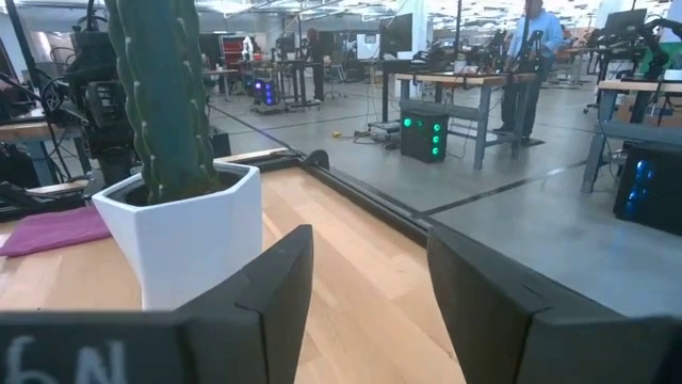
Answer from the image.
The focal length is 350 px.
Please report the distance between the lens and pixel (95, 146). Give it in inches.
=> Looks like 23.9 in.
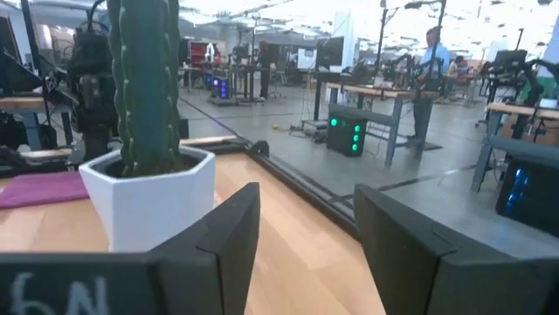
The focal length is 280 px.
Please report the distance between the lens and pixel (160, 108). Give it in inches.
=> Looks like 11.4 in.
